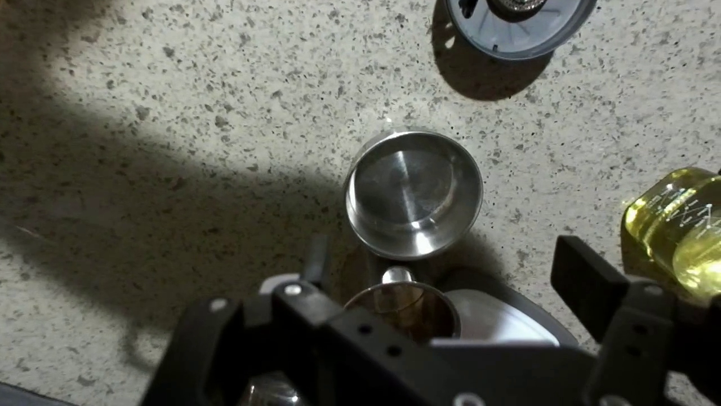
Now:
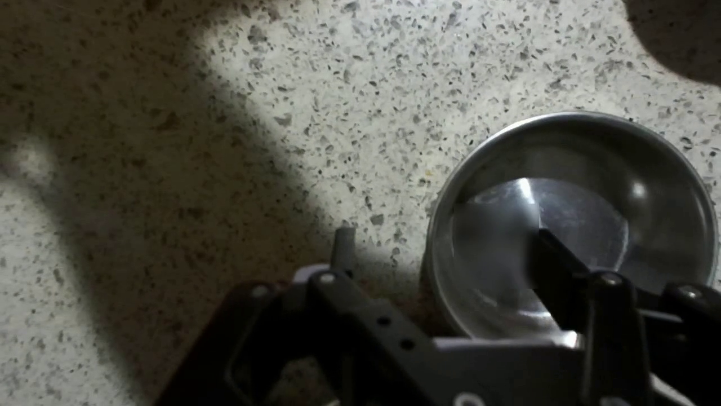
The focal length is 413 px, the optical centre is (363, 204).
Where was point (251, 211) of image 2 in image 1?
[249, 220]
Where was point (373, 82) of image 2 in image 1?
[303, 135]
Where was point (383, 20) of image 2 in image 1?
[300, 98]
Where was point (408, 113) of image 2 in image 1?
[328, 148]
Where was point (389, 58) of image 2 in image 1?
[309, 120]
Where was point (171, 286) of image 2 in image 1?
[212, 271]
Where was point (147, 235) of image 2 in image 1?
[188, 248]
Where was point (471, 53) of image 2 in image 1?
[356, 108]
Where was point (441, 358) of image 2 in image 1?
on the gripper
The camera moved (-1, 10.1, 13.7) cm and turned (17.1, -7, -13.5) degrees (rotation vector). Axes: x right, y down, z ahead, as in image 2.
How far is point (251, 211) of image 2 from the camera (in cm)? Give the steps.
In image 1: (249, 220)
Lens distortion: small
Corrected for the turn = (249, 220) rotated by (-17.1, 7, 13.5) degrees = (282, 323)
Disparity in y = 323 - 211 = 112 px
Pixels from centre = 323 - 204 = 119 px
Depth = (focal length * move down - pixels from centre * move ahead) / disparity = (413 * 10.1 - 119 * 13.7) / 112 = (4171.3 - 1630.3) / 112 = 2541 / 112 = 22.7 cm
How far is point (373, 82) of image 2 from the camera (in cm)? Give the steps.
In image 1: (303, 135)
Lens distortion: small
Corrected for the turn = (303, 135) rotated by (-17.1, 7, 13.5) degrees = (357, 252)
Disparity in y = 252 - 82 = 170 px
Pixels from centre = 252 - 204 = 48 px
Depth = (focal length * move down - pixels from centre * move ahead) / disparity = (413 * 10.1 - 48 * 13.7) / 170 = (4171.3 - 657.6) / 170 = 3513.7 / 170 = 20.7 cm
